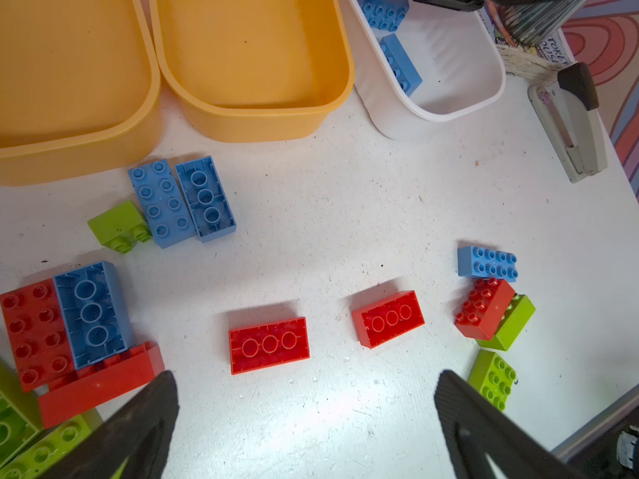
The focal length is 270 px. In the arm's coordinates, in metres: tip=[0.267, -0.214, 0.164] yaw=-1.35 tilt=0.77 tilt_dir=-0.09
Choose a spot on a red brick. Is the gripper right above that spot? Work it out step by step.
Red brick: at (269, 344)
Going straight down, the gripper lands at: (256, 346)
Gap right in the picture ≈ 0.011 m
Gap up in the picture ≈ 0.001 m
Picture right, in the arm's axes = (cos(yaw), sin(yaw)) = (cos(-1.35), sin(-1.35)) = (0.219, -0.976)
Picture up, in the arm's axes = (-sin(yaw), cos(yaw)) = (0.976, 0.219)
Move = gap right × picture right + gap up × picture up = 0.011 × (0.219, -0.976) + 0.001 × (0.976, 0.219) = (0.003, -0.011) m
Goal = tip + move = (0.267, -0.214) + (0.003, -0.011) = (0.270, -0.225) m
Length of the move = √(0.003² + (-0.011)²) = 0.011 m
Lined up (within 0.02 m)? 0.011 < 0.02, so yes
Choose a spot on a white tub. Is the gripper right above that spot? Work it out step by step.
White tub: at (439, 116)
Going straight down, the gripper lands at: (256, 346)
Gap right in the picture ≈ 0.163 m
Gap up in the picture ≈ 0.196 m
Picture right, in the arm's axes = (cos(yaw), sin(yaw)) = (cos(-1.35), sin(-1.35)) = (0.219, -0.976)
Picture up, in the arm's axes = (-sin(yaw), cos(yaw)) = (0.976, 0.219)
Move = gap right × picture right + gap up × picture up = 0.163 × (0.219, -0.976) + 0.196 × (0.976, 0.219) = (0.227, -0.116) m
Goal = tip + move = (0.267, -0.214) + (0.227, -0.116) = (0.494, -0.330) m
Length of the move = √(0.227² + (-0.116)²) = 0.255 m
Lined up (within 0.02 m)? 0.255 ≥ 0.02, so no
